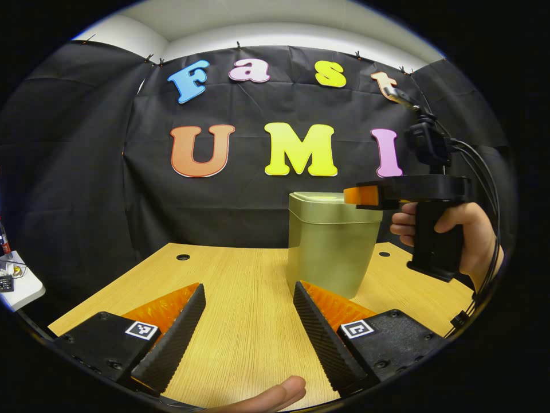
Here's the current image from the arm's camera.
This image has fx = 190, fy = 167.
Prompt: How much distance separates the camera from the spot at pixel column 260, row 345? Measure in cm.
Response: 22.9 cm

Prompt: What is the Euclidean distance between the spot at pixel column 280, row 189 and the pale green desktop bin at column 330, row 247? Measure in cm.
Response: 48.1 cm

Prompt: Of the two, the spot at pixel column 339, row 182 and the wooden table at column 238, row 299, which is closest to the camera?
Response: the wooden table at column 238, row 299

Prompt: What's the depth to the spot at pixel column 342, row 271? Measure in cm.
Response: 33.5 cm

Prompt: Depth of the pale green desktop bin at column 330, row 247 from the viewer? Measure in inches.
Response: 12.7 in

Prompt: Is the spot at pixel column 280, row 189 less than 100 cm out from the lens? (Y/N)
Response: Y

